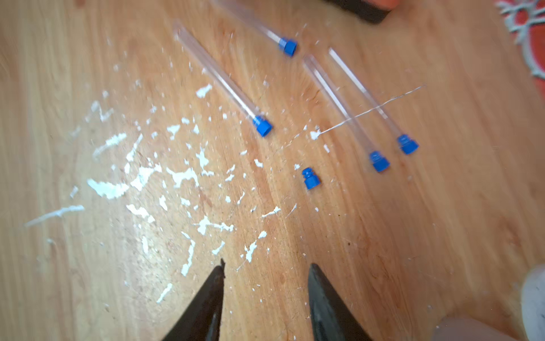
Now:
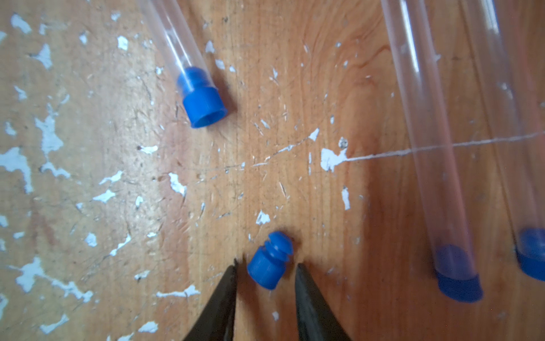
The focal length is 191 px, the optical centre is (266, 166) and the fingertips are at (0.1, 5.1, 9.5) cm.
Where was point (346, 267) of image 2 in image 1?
[337, 176]
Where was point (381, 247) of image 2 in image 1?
[348, 163]
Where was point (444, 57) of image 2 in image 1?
[340, 87]
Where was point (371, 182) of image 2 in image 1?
[333, 139]
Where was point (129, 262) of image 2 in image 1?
[246, 205]
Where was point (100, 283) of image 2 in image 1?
[236, 219]
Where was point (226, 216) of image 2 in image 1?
[282, 170]
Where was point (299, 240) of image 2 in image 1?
[314, 171]
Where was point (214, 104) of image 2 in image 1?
[268, 125]
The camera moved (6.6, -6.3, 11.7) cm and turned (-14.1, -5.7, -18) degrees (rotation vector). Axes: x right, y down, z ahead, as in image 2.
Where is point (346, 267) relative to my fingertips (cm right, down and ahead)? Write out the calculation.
Same point in image 1: (337, 176)
Lens distortion: small
With the camera's turn undone = (337, 176) rotated by (14.1, 5.7, 18) degrees = (360, 155)
Parallax in y = 155 - 267 = -112 px
Pixels from centre = 155 - 166 = -11 px
Depth = (focal length * move down - pixels from centre * move ahead) / parallax = (191 * (-6.3) - (-11) * 11.7) / (-112) = (-1203.3 - (-128.7)) / (-112) = -1074.6 / (-112) = 9.6 cm
Right of the camera ~ 4.0 cm
Down from the camera ~ 4.7 cm
From the fingertips = (right, down, depth) - fingertips = (4.0, 4.7, 9.6) - (0.1, 5.1, 9.5) = (3.9, -0.4, 0.1) cm
Between the fingers? maybe
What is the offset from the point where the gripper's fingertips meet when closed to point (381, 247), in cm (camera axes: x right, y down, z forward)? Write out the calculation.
Same point in image 1: (348, 163)
Lens distortion: small
With the camera's turn undone = (348, 163) rotated by (14.1, 5.7, 18) degrees = (377, 145)
Parallax in y = 145 - 247 = -102 px
Pixels from centre = 145 - 166 = -21 px
Depth = (focal length * move down - pixels from centre * move ahead) / parallax = (191 * (-6.3) - (-21) * 11.7) / (-102) = (-1203.3 - (-245.7)) / (-102) = -957.6 / (-102) = 9.4 cm
Right of the camera ~ 5.7 cm
Down from the camera ~ 3.7 cm
From the fingertips = (right, down, depth) - fingertips = (5.7, 3.7, 9.4) - (0.1, 5.1, 9.5) = (5.6, -1.4, -0.1) cm
Between the fingers? no
